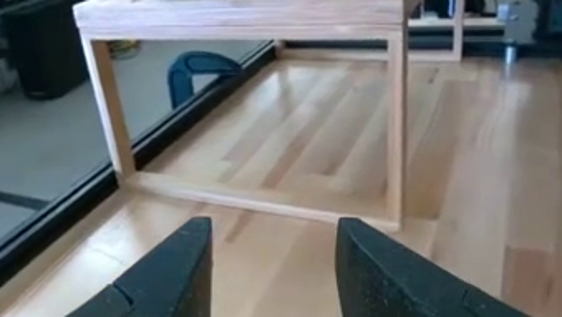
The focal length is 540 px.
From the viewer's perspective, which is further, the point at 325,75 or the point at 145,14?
the point at 325,75

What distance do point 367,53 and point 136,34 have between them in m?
0.442

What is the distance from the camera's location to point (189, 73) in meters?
0.697

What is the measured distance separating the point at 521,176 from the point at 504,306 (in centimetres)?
40.4

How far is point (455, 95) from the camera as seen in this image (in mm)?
605

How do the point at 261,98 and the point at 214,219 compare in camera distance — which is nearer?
the point at 214,219

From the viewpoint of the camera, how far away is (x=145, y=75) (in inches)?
134.95

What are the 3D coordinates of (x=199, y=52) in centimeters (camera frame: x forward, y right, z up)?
(70.0, -10.8, 14.0)

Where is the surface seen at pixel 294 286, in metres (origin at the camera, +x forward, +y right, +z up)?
(0.350, 0.008, -0.082)

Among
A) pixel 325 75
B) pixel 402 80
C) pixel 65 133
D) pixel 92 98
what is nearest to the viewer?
pixel 402 80

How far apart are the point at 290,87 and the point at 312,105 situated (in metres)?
0.068

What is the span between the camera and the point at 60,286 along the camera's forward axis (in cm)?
36.6

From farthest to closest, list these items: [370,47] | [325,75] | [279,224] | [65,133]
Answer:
[65,133], [370,47], [325,75], [279,224]

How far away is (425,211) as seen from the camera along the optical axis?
41.2 cm

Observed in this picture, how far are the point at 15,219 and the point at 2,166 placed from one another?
1.953 feet

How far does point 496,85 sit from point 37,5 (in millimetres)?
3186

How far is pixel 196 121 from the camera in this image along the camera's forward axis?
607mm

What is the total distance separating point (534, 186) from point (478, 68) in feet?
0.910

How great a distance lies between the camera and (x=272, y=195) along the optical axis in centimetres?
44.2

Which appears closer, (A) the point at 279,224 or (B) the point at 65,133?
(A) the point at 279,224

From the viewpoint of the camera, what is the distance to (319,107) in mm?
612

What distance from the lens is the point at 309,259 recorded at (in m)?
0.373

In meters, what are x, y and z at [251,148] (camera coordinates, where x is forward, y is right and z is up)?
(0.537, -0.031, 0.010)
